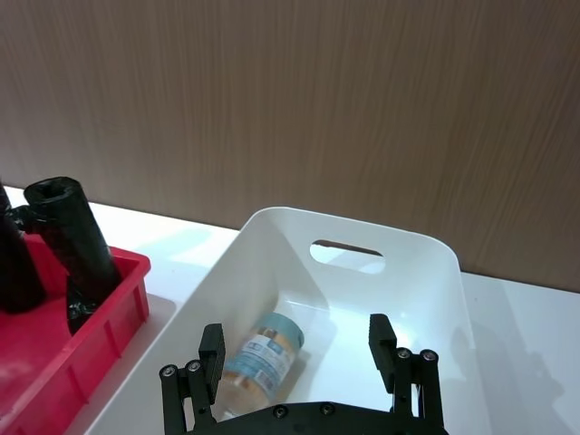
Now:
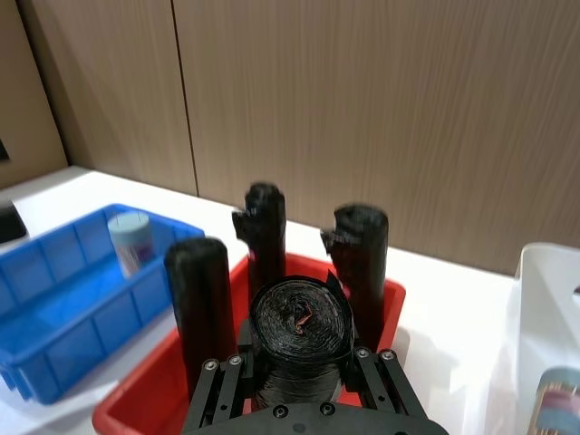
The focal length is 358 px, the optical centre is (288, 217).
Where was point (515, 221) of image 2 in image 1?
[290, 186]
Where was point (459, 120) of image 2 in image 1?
[224, 89]
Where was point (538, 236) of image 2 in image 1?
[311, 198]
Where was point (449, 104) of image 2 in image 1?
[212, 73]
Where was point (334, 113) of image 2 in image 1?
[110, 83]
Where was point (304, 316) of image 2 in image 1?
moved
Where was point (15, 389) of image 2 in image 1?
out of view
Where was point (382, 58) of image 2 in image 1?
[142, 24]
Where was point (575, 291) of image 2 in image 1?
[312, 244]
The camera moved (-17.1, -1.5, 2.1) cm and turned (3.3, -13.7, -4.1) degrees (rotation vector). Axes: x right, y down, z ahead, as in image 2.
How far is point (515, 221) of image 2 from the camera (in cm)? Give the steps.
Same point in image 1: (290, 186)
Lens distortion: small
Without the rotation = (290, 186) rotated by (-3.3, 13.7, 4.1) degrees = (379, 209)
Shift in x = 379 - 515 = -136 px
Pixels from centre = 379 - 288 = 91 px
Depth = (focal length · move right - pixels from centre · move ahead) / shift = (358 · (-17.1) - 91 · 2.1) / (-136) = (-6121.8 - 191.1) / (-136) = -6312.9 / (-136) = 46.4 cm
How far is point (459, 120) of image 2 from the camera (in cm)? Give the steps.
Same point in image 1: (224, 89)
Lens distortion: small
Without the rotation = (224, 89) rotated by (-3.3, 13.7, 4.1) degrees = (319, 112)
Shift in x = 319 - 459 = -140 px
Pixels from centre = 319 - 288 = 31 px
Depth = (focal length · move right - pixels from centre · move ahead) / shift = (358 · (-17.1) - 31 · 2.1) / (-140) = (-6121.8 - 65.1) / (-140) = -6186.9 / (-140) = 44.2 cm
